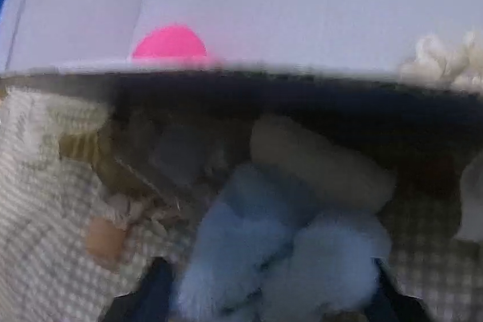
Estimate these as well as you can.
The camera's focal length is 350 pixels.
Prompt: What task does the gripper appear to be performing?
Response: Handling a soft, fluffy item

Prompt: What distance separates the thing seen at 321,162 from the camera? Give it in centimetres.
Response: About 13.2 cm

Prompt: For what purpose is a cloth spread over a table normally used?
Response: Covering and protecting the table

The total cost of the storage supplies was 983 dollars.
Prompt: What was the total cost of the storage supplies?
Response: 983 dollars

Prompt: What width must the gripper clear to close on the thing seen at 321,162? Give it in centimetres.
Response: About 1.9 cm

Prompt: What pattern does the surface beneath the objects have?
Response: A checked pattern

